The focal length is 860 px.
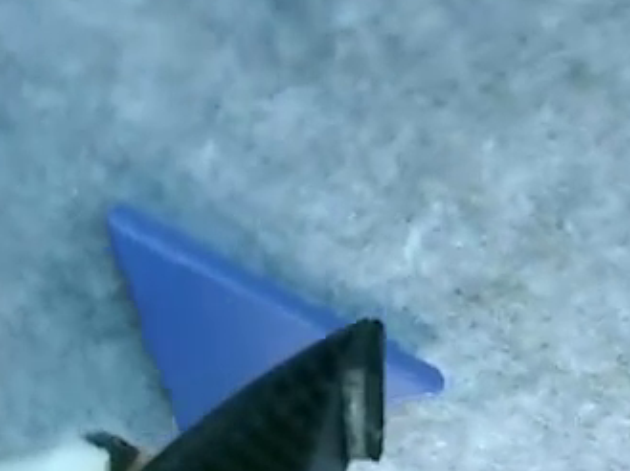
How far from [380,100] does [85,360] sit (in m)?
0.077

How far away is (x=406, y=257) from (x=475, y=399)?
0.111 feet

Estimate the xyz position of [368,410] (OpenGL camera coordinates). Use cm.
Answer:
(0.7, -2.3, -11.7)

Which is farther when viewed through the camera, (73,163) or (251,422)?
(73,163)

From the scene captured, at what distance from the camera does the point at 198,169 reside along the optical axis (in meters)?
0.152

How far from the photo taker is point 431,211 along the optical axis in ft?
0.493

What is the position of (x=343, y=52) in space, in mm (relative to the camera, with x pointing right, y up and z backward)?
(5, 30, -140)

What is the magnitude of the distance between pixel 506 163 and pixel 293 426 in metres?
0.063

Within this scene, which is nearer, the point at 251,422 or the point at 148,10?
the point at 251,422

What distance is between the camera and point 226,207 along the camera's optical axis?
6.10 inches

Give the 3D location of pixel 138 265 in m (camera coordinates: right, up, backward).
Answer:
(-0.030, -0.005, -0.158)

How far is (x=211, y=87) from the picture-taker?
0.477 feet

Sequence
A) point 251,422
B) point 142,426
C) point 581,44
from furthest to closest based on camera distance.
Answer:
point 142,426, point 581,44, point 251,422

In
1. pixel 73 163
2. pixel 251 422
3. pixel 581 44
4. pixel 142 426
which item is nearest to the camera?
pixel 251 422

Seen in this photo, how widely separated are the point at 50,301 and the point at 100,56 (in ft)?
0.159

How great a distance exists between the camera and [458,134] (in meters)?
0.143

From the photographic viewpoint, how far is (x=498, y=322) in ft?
0.521

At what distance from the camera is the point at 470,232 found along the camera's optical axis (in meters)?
0.151

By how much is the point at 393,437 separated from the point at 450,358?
0.86 inches

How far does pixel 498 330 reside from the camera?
159 millimetres

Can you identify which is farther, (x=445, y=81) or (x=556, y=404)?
(x=556, y=404)

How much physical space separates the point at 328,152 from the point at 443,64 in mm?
25

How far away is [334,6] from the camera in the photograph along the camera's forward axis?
5.37 inches
